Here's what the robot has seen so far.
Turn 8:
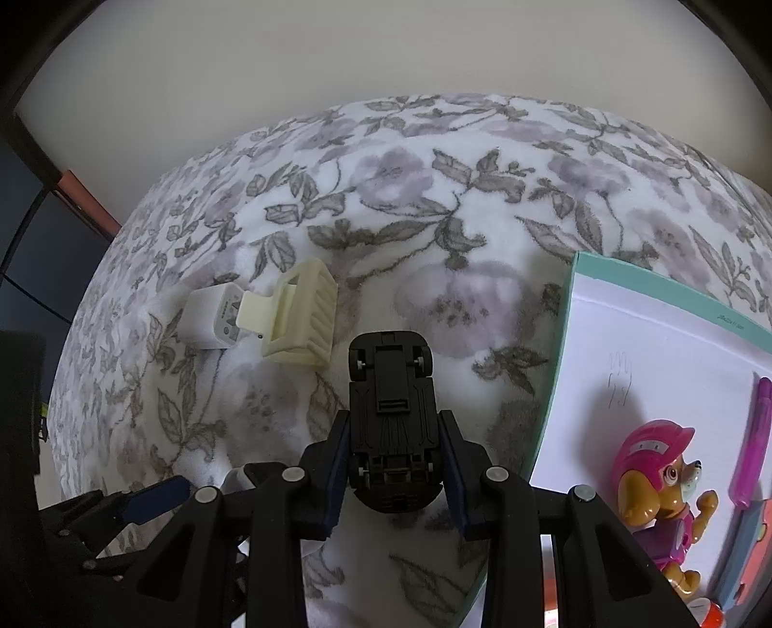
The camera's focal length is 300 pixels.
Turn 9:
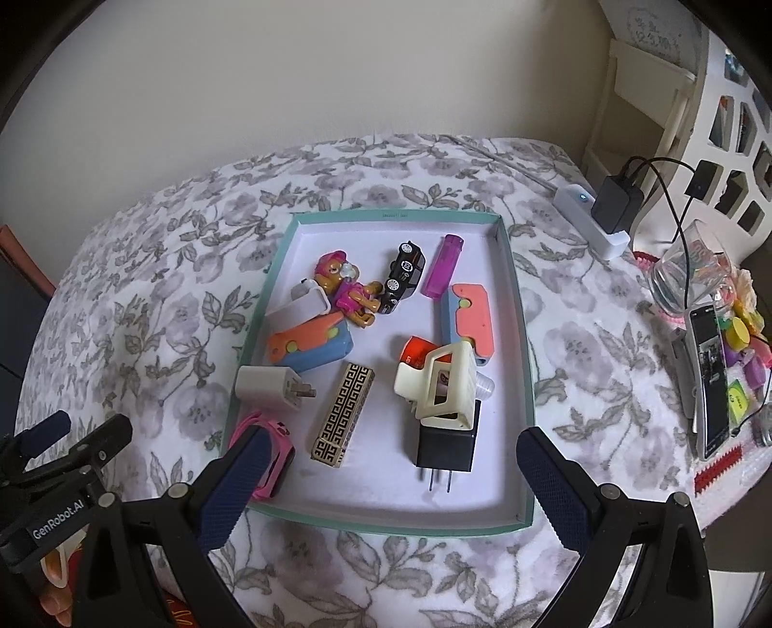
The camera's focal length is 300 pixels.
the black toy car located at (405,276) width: 3 cm.
